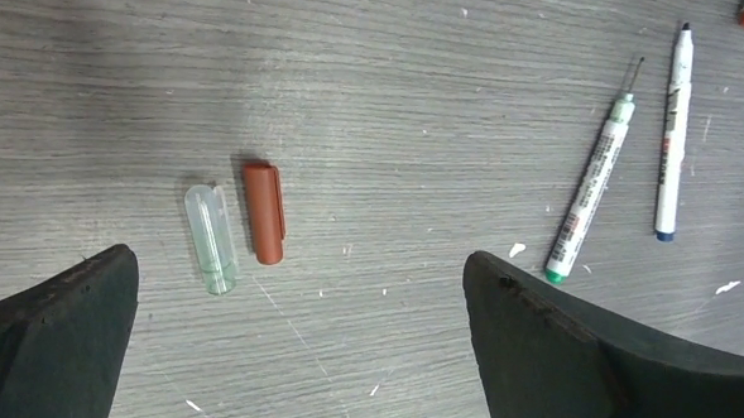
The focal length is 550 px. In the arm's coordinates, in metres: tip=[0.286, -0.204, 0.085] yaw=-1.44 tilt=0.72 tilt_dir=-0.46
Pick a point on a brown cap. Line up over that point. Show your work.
Brown cap: at (262, 172)
Going straight down, the gripper lands at: (225, 196)
Error right in the picture ≈ 0.013 m
Error up in the picture ≈ 0.009 m
Picture right, in the arm's axes = (cos(yaw), sin(yaw)) = (cos(-1.44), sin(-1.44)) = (0.130, -0.991)
Picture up, in the arm's axes = (-sin(yaw), cos(yaw)) = (0.991, 0.130)
Move = error right * picture right + error up * picture up = 0.013 * (0.130, -0.991) + 0.009 * (0.991, 0.130) = (0.011, -0.012) m
Target = tip + move = (0.286, -0.204) + (0.011, -0.012) = (0.297, -0.216) m
Length of the move = sqrt(0.011^2 + (-0.012)^2) = 0.016 m
Lined up already (within 0.02 m)? 0.016 < 0.02, so yes
